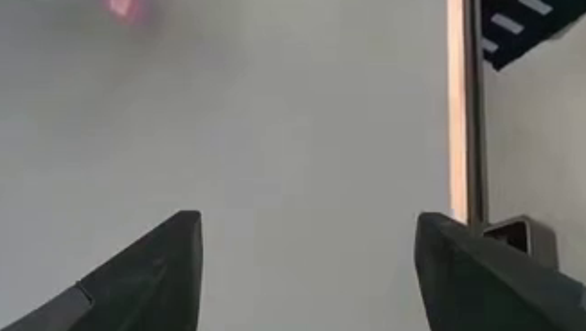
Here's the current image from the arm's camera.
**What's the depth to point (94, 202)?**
30.7 cm

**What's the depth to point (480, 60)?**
52.4 cm

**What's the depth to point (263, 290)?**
33.6 cm

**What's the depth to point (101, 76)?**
33.4 cm

